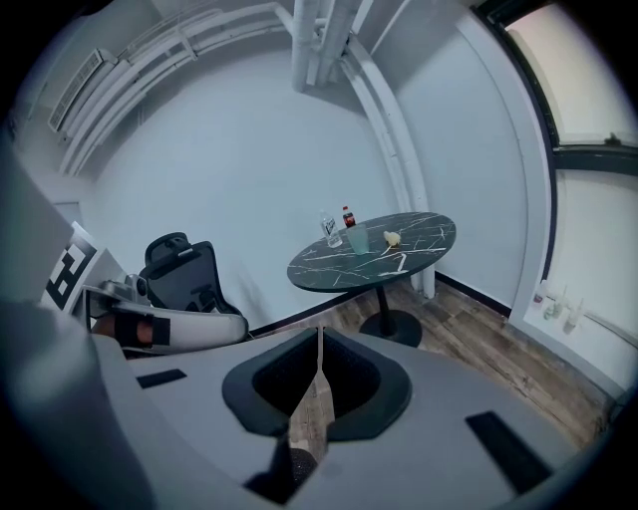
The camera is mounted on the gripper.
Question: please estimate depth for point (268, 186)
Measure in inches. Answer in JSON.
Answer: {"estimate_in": 43.1}

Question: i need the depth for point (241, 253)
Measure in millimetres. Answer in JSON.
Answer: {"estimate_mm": 1199}

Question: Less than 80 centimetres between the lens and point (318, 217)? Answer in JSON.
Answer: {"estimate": false}

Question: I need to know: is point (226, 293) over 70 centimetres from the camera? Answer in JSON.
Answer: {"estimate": true}

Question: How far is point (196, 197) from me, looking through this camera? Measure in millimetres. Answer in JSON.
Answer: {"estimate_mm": 1020}

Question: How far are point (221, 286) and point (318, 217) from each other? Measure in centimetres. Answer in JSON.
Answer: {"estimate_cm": 108.8}

